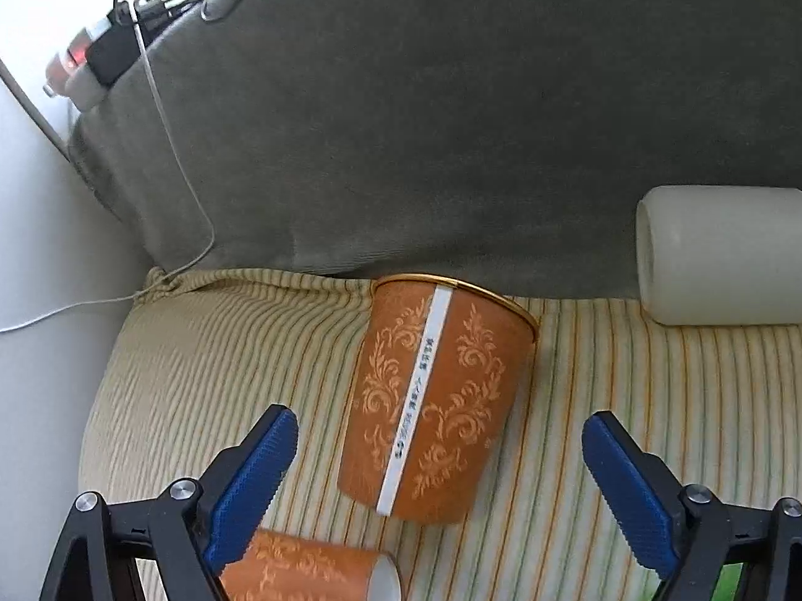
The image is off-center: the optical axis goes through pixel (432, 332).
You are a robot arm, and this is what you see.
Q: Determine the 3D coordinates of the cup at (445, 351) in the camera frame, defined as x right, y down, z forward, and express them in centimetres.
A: [0.3, 1.4, 12.7]
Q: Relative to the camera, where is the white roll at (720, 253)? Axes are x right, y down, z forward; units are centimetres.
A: [12.6, -2.4, 13.4]
